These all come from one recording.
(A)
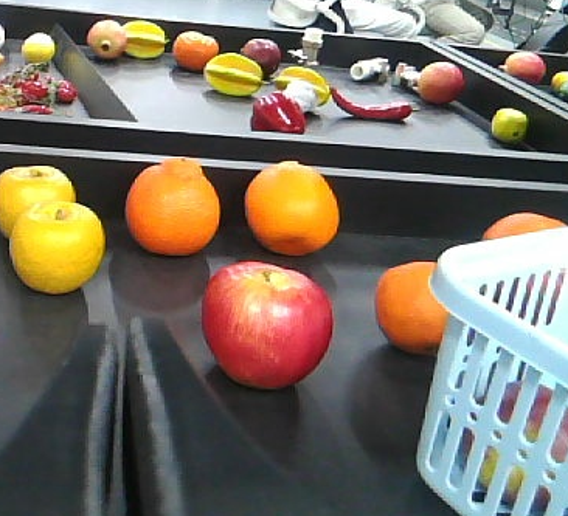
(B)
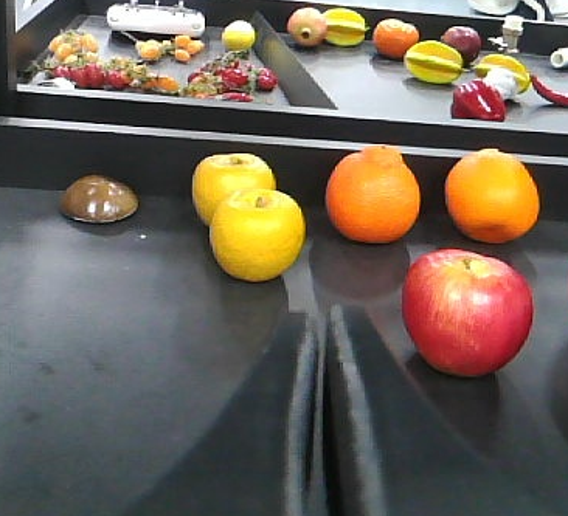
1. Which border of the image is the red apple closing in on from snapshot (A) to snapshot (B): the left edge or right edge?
right edge
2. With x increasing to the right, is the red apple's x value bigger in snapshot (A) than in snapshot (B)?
no
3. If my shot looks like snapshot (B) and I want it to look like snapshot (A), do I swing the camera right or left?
right
